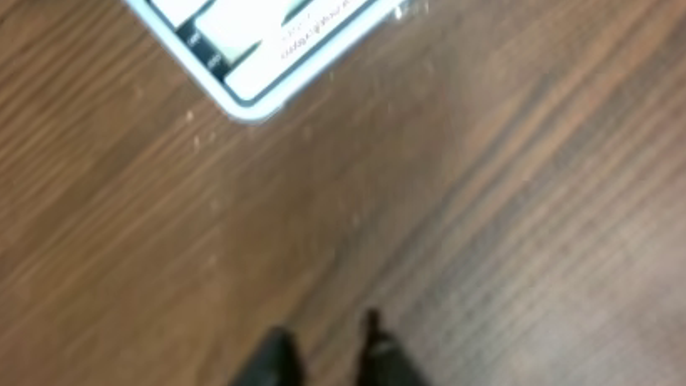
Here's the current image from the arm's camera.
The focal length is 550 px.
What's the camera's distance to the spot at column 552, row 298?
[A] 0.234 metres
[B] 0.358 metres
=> [A]
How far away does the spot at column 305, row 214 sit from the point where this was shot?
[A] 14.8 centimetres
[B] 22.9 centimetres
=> [B]
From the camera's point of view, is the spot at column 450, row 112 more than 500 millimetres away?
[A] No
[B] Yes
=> [A]
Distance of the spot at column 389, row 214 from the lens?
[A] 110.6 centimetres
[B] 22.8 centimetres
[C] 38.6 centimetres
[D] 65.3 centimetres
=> [B]
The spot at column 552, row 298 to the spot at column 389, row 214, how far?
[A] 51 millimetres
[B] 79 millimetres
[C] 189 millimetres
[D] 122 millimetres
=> [B]
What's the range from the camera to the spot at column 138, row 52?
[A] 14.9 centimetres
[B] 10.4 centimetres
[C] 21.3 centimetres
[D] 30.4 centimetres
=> [C]
